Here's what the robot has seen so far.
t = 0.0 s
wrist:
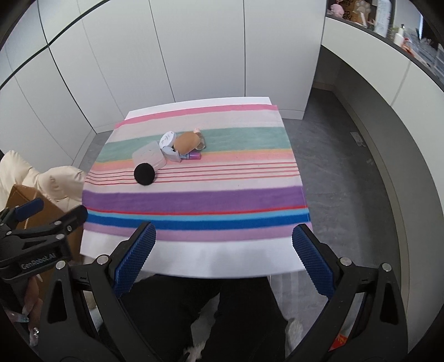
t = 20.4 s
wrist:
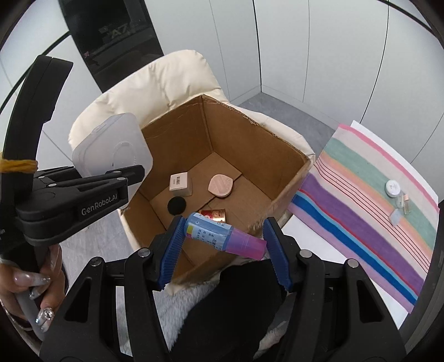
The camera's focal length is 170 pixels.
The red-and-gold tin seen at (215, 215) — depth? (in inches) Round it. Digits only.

15

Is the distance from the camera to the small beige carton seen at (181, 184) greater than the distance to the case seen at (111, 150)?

Yes

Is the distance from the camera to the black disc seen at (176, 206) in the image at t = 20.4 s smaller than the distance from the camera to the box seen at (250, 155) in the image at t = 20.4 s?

No

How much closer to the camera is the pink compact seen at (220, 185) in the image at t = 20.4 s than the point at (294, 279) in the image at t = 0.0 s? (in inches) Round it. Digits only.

7

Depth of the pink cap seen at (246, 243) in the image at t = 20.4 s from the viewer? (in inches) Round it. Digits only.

4

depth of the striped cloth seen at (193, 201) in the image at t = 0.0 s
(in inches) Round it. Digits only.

14

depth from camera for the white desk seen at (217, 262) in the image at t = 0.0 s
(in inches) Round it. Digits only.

12

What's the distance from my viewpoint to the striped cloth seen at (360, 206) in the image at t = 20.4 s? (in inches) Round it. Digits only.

13

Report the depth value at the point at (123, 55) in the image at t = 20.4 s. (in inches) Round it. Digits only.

22

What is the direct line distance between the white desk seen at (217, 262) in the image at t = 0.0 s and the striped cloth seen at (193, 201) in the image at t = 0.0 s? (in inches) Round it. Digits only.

5

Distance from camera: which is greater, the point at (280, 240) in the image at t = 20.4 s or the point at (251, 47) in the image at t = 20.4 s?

point at (251, 47) in the image at t = 20.4 s

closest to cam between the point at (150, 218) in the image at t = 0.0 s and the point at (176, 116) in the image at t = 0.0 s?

point at (150, 218) in the image at t = 0.0 s

